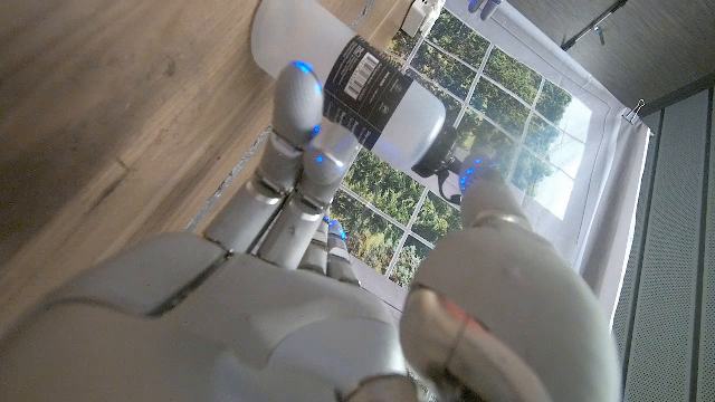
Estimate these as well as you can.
[request] 40 cm — is the surface at (486,74) closer than that to the camera?
[A] No [B] Yes
[reply] A
[request] How far does the surface at (387,198) sit from the surface at (87,34)?
[A] 53.8 cm [B] 118.4 cm [C] 79.8 cm
[reply] A
[request] How do the surface at (202,73) and the surface at (87,34) compare, which is closer to the camera?
[A] the surface at (87,34) [B] the surface at (202,73)
[reply] A
[request] Which is farther away in this picture, the surface at (387,198) or the surface at (114,68)?
[A] the surface at (114,68) [B] the surface at (387,198)
[reply] B
[request] Pick the nearer of the surface at (69,104) and the surface at (220,176).
[A] the surface at (220,176) [B] the surface at (69,104)
[reply] B
[request] How far apart, point to point, are the surface at (486,74) and the surface at (202,73)?
[A] 81.0 cm [B] 122.1 cm [C] 53.8 cm [D] 183.9 cm
[reply] A
[request] From the surface at (69,104), how far is the surface at (114,68)?
[reply] 2.2 cm
